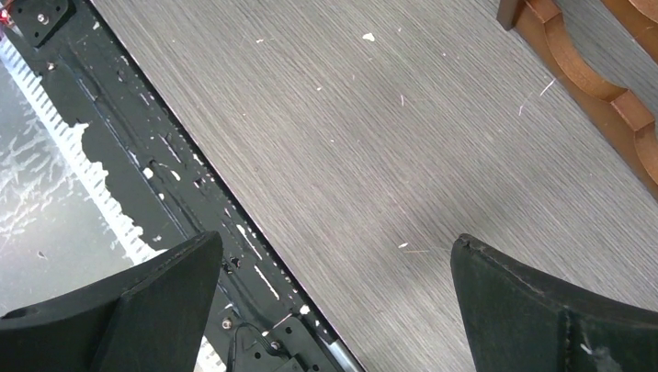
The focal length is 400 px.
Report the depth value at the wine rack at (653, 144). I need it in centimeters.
26.1 centimeters
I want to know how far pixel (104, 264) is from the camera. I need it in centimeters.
42.7 centimeters
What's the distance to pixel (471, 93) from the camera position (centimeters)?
32.5 centimeters
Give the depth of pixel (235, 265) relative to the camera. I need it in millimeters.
381 millimeters
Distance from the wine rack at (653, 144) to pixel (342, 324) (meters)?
0.273 meters
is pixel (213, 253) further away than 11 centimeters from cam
Yep
